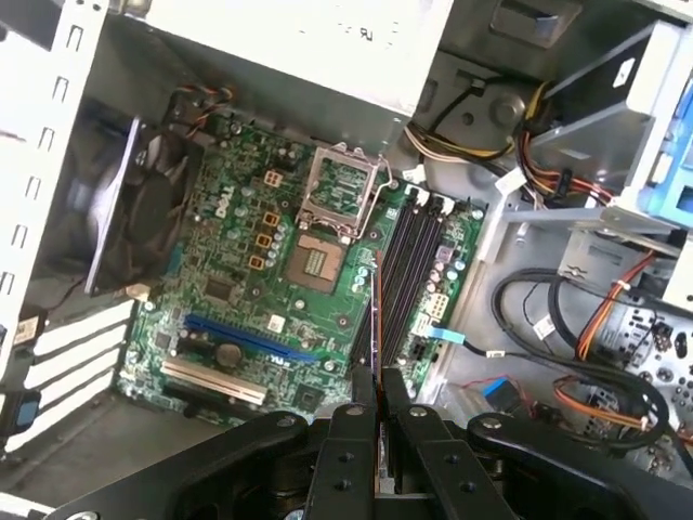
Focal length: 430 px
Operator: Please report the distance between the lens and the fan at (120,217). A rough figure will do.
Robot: Roughly 214 mm
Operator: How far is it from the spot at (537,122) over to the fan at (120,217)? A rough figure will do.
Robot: Roughly 257 mm
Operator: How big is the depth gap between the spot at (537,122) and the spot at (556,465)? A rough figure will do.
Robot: Roughly 188 mm
